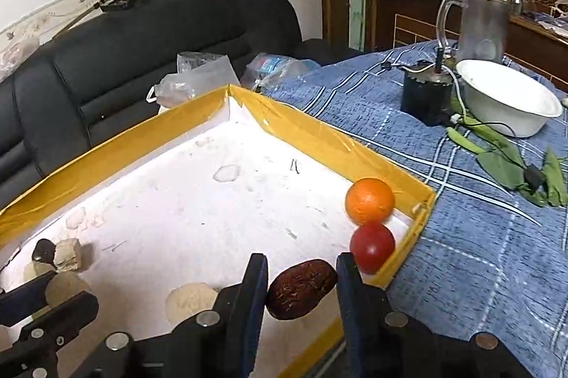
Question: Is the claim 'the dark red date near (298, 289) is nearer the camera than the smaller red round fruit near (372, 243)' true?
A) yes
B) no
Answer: A

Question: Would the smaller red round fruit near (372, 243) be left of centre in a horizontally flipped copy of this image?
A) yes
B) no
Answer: A

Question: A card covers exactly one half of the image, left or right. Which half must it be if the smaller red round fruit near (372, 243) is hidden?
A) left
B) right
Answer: B

